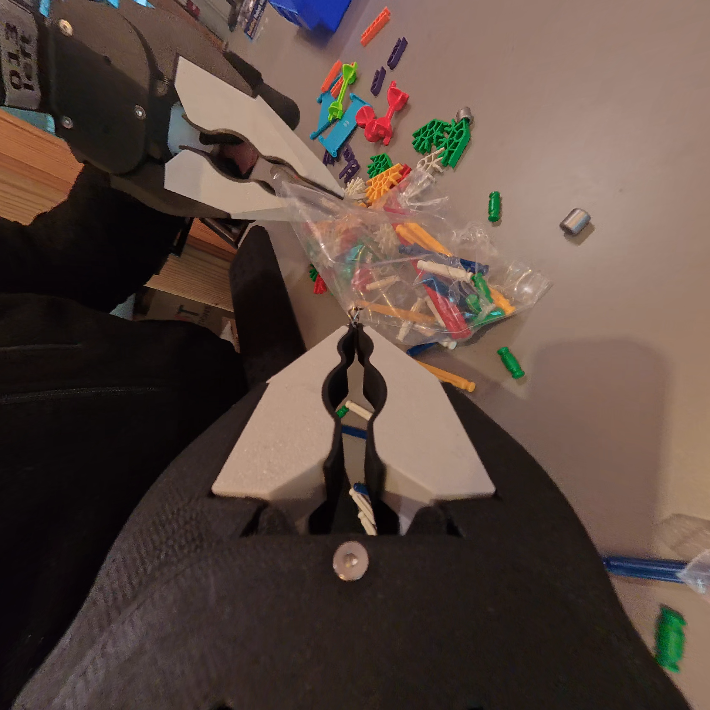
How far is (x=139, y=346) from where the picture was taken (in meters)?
0.28

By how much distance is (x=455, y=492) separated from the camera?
6.4 centimetres

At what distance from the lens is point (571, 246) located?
15.3 centimetres

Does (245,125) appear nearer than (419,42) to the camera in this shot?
Yes

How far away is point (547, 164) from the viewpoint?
169 mm

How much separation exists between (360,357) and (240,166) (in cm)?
19.5

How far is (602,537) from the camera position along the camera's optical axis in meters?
0.12

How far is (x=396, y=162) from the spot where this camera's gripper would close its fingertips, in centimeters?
19.4

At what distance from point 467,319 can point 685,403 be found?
90 millimetres

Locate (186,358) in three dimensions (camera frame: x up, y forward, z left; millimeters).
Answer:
(-4, 311, 175)

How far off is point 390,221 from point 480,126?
0.354ft

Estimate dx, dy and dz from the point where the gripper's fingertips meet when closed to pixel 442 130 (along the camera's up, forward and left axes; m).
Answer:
(0.156, 0.075, -0.066)

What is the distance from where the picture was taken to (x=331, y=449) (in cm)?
7.3

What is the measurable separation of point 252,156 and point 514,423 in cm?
25.9

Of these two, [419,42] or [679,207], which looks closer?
[679,207]

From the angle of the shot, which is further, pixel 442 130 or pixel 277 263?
pixel 277 263

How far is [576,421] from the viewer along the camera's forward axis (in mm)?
137

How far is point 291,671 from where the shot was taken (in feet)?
0.13

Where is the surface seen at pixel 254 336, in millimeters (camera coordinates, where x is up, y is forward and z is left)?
(22, 358, 121)

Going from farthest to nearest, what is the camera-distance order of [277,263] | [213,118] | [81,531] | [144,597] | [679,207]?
[277,263], [81,531], [213,118], [679,207], [144,597]

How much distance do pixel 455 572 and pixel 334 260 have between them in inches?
5.36

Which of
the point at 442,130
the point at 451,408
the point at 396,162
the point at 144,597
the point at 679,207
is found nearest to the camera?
the point at 144,597

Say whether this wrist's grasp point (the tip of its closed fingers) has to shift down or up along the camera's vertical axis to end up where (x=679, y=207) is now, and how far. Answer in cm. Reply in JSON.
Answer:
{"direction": "up", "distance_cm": 4.8}

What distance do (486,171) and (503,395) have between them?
148mm

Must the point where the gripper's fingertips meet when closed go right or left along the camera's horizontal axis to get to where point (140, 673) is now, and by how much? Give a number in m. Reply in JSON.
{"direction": "left", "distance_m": 0.028}

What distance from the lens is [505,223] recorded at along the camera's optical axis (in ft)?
0.59

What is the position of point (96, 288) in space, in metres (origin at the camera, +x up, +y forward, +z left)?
(0.078, 0.350, 0.304)
